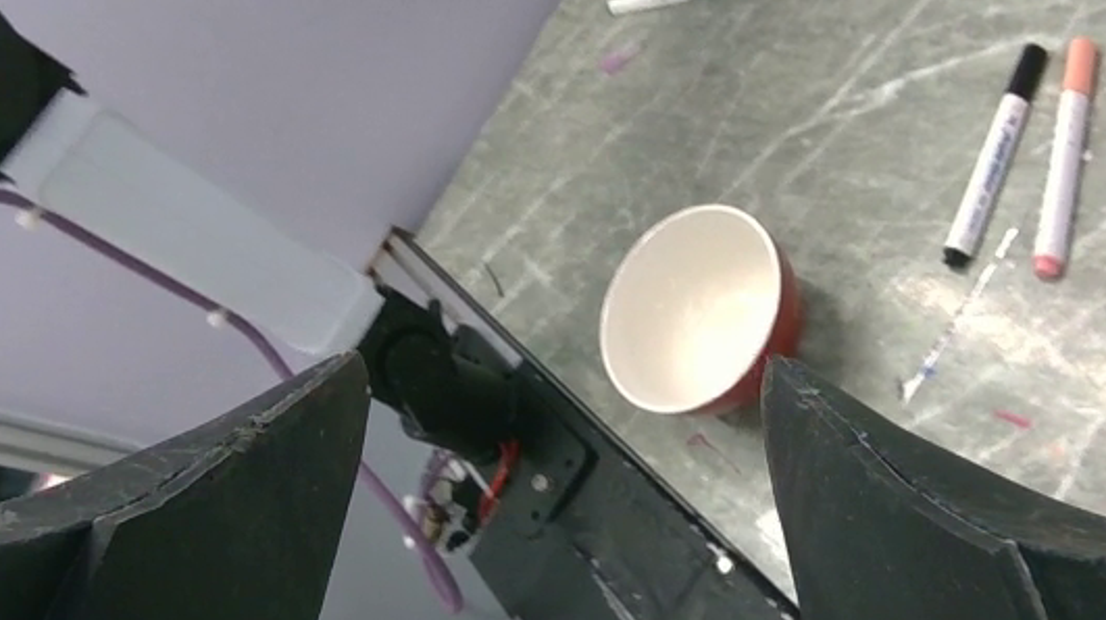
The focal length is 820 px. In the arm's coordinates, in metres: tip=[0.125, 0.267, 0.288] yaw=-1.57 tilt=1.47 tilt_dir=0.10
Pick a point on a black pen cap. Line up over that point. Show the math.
Black pen cap: pixel (1023, 84)
Going straight down, the gripper lands at: (1062, 596)
Offset right in the picture ≈ 0.051 m (as if seen from straight overhead; perspective puts the point's pixel left of the landing spot)
Offset up in the picture ≈ 0.239 m
Picture right, in the arm's axes = (cos(yaw), sin(yaw)) = (cos(-1.57), sin(-1.57)) = (0.001, -1.000)
Picture up, in the arm's axes = (-sin(yaw), cos(yaw)) = (1.000, 0.001)
Move = offset right × picture right + offset up × picture up = 0.051 × (0.001, -1.000) + 0.239 × (1.000, 0.001) = (0.239, -0.051) m
New position = tip + move = (0.125, 0.267) + (0.239, -0.051) = (0.364, 0.216) m
Length of the move = √(0.239² + (-0.051)²) = 0.244 m
Lined up before the move (within 0.02 m)? 0.244 ≥ 0.02, so no
